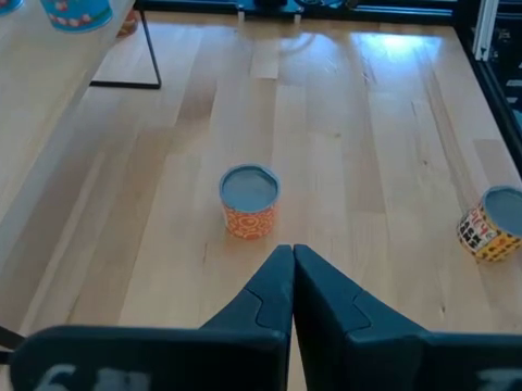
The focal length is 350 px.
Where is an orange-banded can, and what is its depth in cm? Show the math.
Pixel: (507, 218)
Opposite edges: (483, 197), (517, 248)
Apparent size = √((517 − 483)² + (248 − 197)²) = 61 px
Actual size ≈ 6.2 cm
Depth = focal length × actual size ÷ apparent size = 350 × 6.2 ÷ 61 = 35.6 cm
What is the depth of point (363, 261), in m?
0.39
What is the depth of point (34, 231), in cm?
40.4
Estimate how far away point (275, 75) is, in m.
0.58
